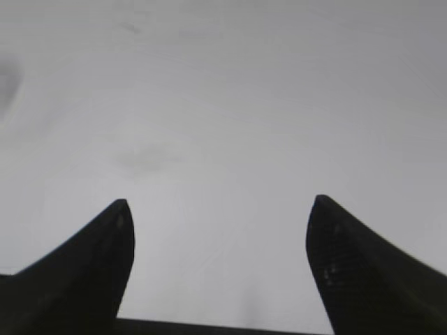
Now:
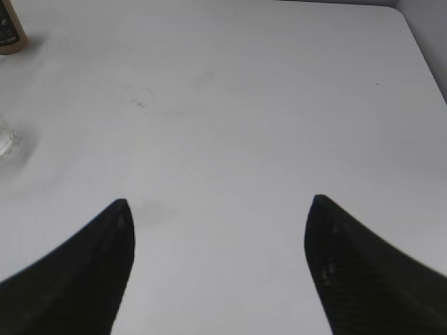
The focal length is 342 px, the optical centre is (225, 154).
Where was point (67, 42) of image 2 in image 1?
out of view
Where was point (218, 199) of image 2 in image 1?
[225, 141]
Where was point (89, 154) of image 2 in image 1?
[81, 90]
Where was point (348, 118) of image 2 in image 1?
[376, 42]
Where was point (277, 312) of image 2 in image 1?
[286, 260]
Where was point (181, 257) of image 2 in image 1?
[185, 204]
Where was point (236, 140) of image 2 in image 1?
[245, 72]
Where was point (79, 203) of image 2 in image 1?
[74, 146]
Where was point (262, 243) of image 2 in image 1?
[272, 190]
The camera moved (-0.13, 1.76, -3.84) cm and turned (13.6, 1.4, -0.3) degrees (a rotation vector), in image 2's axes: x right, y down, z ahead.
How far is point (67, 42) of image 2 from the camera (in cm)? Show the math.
Match in image 1: out of view, so can't triangulate
Depth ≈ 52.4 cm
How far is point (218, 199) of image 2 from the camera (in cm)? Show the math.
Match in image 1: (225, 141)
Lens distortion: small
With the camera's turn undone = (225, 141) rotated by (-13.6, -1.4, 0.3) degrees = (216, 223)
Parallax in y = 223 − 199 = 24 px
Pixels from centre = 223 − 154 = 69 px
Depth = (focal length × move down − pixels from centre × move ahead) / parallax = (342 × 1.76 − 69 × (-3.84)) / 24 = (601.92 − (-264.96)) / 24 = 866.88 / 24 = 36.1 cm
